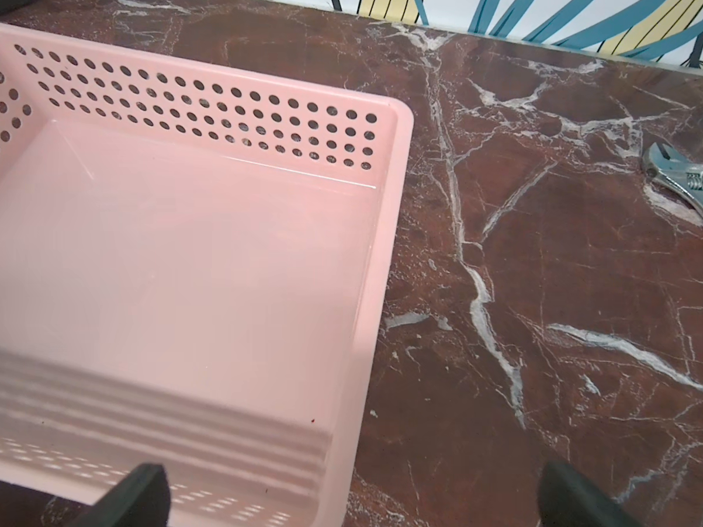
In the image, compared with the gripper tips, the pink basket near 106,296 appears higher.
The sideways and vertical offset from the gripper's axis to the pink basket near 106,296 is 18.1 centimetres left and 6.4 centimetres down.
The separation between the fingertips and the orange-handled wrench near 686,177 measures 41.7 centimetres.
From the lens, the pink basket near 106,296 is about 28.8 centimetres away.
